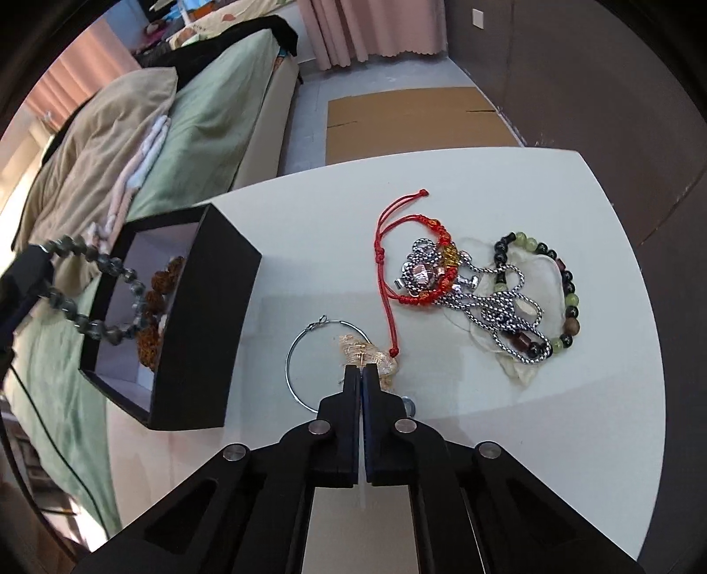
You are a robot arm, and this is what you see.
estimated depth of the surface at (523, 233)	5.2 inches.
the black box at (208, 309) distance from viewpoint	4.9 inches.
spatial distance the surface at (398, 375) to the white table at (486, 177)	5.5 inches.
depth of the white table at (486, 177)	6.1 inches.
